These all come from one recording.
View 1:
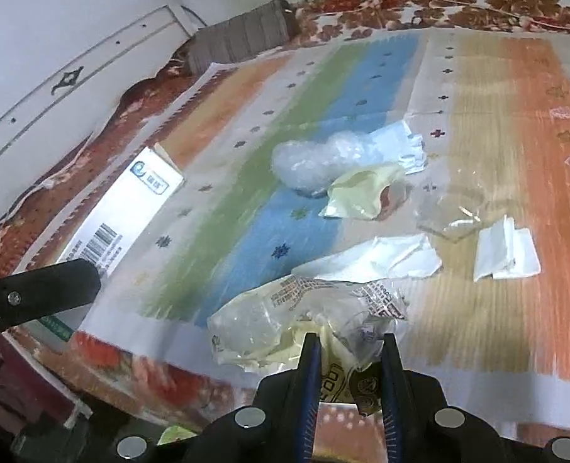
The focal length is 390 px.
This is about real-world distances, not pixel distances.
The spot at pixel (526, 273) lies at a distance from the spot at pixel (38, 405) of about 0.976 m.
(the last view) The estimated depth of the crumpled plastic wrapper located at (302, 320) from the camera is 0.120 m.
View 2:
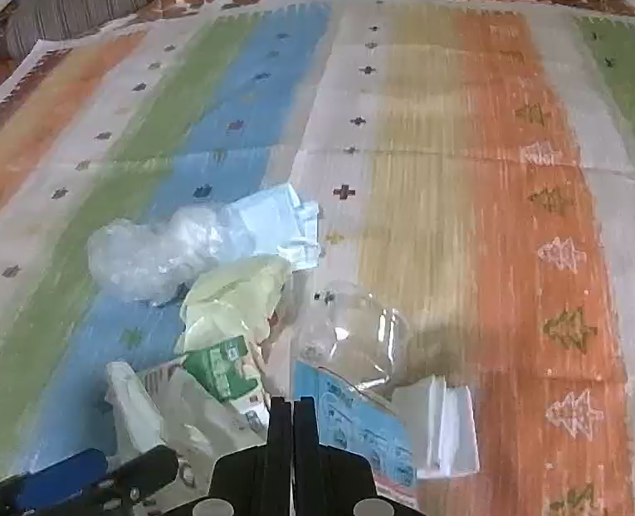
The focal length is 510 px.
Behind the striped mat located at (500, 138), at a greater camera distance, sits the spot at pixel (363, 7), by 0.250 m.
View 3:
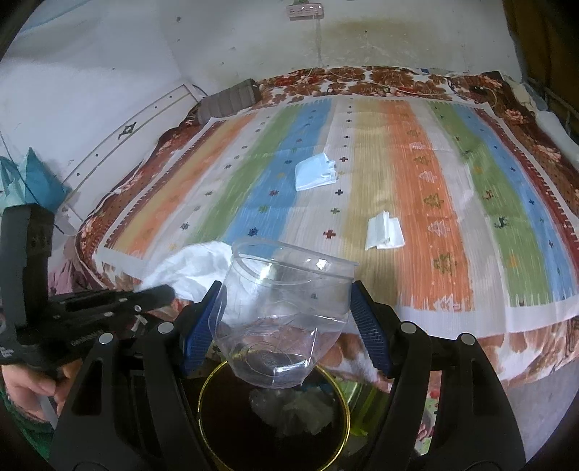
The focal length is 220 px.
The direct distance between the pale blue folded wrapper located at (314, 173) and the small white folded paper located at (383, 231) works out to 0.215 m.
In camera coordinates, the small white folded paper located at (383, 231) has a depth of 0.311 m.
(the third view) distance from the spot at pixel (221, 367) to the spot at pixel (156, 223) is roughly 0.420 m
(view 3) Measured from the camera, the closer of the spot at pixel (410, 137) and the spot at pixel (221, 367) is the spot at pixel (221, 367).
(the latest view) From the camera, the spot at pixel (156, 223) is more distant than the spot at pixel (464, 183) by 0.186 m.
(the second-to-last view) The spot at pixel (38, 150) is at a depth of 0.630 m.
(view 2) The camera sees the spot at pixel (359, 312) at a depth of 0.380 m.
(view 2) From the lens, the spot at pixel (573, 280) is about 0.369 m away.
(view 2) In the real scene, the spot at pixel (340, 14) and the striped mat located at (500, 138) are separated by 0.386 m, point to point.
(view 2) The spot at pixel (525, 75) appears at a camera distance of 0.572 m.
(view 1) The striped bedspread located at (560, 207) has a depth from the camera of 0.332 m.
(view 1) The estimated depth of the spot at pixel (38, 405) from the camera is 0.706 m.
